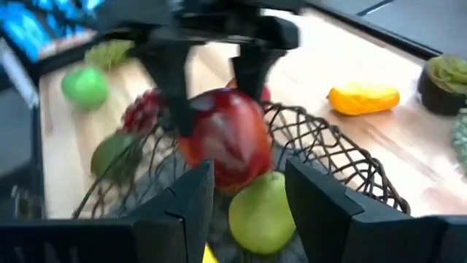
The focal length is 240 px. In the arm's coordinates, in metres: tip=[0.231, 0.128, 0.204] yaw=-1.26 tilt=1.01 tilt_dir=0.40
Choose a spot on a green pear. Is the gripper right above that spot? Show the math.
Green pear: at (261, 223)
Where the gripper would land: (267, 245)
Error right in the image ≈ -0.003 m
Error up in the image ≈ 0.016 m
Image right, in the arm's axes = (cos(yaw), sin(yaw)) = (cos(-1.26), sin(-1.26)) = (0.306, -0.952)
Image up, in the arm's axes = (-sin(yaw), cos(yaw)) = (0.952, 0.306)
Move = error right · image right + error up · image up = -0.003 · (0.306, -0.952) + 0.016 · (0.952, 0.306) = (0.014, 0.008) m
Target = tip + move = (0.231, 0.128) + (0.014, 0.008) = (0.245, 0.136) m
Distance to move = √(0.014² + 0.008²) = 0.016 m
Lined up (within 0.02 m)? 0.016 < 0.02, so yes
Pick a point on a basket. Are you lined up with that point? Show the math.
Basket: at (307, 139)
Where the gripper would land: (267, 245)
Error right in the image ≈ 0.078 m
Error up in the image ≈ 0.175 m
Image right, in the arm's axes = (cos(yaw), sin(yaw)) = (cos(-1.26), sin(-1.26)) = (0.306, -0.952)
Image up, in the arm's axes = (-sin(yaw), cos(yaw)) = (0.952, 0.306)
Move = error right · image right + error up · image up = 0.078 · (0.306, -0.952) + 0.175 · (0.952, 0.306) = (0.190, -0.021) m
Target = tip + move = (0.231, 0.128) + (0.190, -0.021) = (0.421, 0.107) m
Distance to move = √(0.190² + (-0.021)²) = 0.191 m
Lined up (within 0.02 m)? 0.191 ≥ 0.02, so no
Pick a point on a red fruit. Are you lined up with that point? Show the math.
Red fruit: at (229, 139)
Where the gripper would land: (267, 245)
Error right in the image ≈ -0.019 m
Error up in the image ≈ 0.048 m
Image right, in the arm's axes = (cos(yaw), sin(yaw)) = (cos(-1.26), sin(-1.26)) = (0.306, -0.952)
Image up, in the arm's axes = (-sin(yaw), cos(yaw)) = (0.952, 0.306)
Move = error right · image right + error up · image up = -0.019 · (0.306, -0.952) + 0.048 · (0.952, 0.306) = (0.040, 0.033) m
Target = tip + move = (0.231, 0.128) + (0.040, 0.033) = (0.271, 0.161) m
Distance to move = √(0.040² + 0.033²) = 0.052 m
Lined up (within 0.02 m)? 0.052 ≥ 0.02, so no
